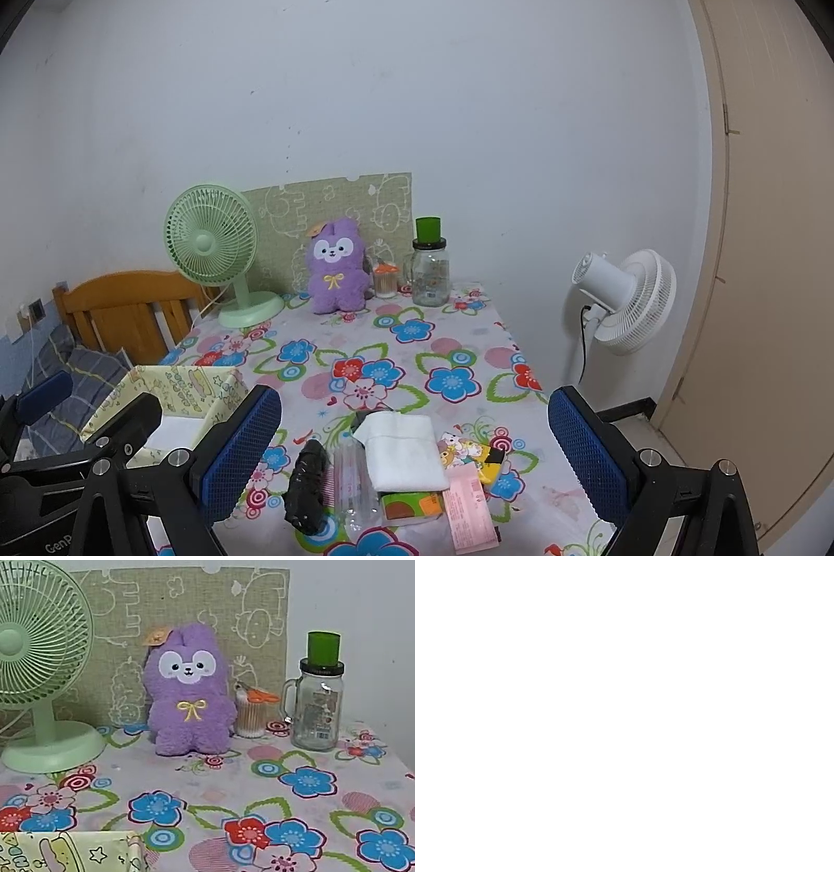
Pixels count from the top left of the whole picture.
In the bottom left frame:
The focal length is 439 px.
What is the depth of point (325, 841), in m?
0.47
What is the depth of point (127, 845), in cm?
33.6
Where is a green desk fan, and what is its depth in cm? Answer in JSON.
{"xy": [18, 660], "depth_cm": 53.0}
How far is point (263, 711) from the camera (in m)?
0.73
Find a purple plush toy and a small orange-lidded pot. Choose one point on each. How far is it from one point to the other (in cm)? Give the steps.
Purple plush toy: at (189, 688), depth ≈ 66.9 cm
Small orange-lidded pot: at (253, 713), depth ≈ 72.3 cm
Gap in the image plane ≈ 11.4 cm
Depth gap = 72.3 − 66.9 = 5.4 cm
Distance = √(gap in the image plane² + depth gap²) = √(11.4² + 5.4²) = 12.6 cm
